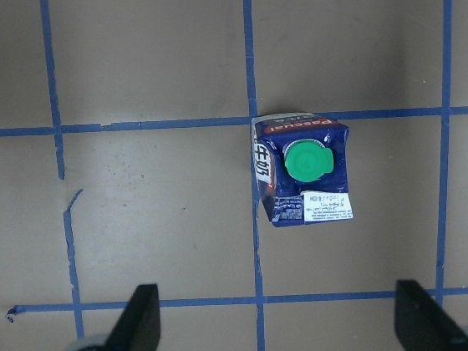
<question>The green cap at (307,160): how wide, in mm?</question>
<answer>About 36 mm across.</answer>
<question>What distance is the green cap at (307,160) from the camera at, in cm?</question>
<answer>The green cap at (307,160) sits about 29 cm away.</answer>
